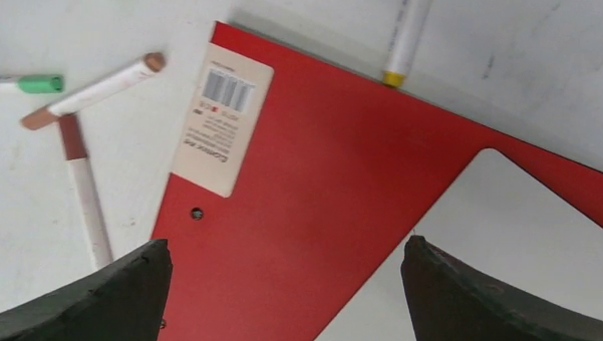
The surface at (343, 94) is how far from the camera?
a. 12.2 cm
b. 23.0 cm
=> b.
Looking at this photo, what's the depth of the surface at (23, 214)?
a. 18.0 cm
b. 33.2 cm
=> b.
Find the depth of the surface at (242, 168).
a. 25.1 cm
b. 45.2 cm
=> a.
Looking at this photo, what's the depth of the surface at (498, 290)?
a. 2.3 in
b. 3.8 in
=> b.
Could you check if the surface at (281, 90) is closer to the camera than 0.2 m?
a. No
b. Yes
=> a.
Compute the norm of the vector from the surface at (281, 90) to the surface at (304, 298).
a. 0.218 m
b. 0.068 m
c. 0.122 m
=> c.
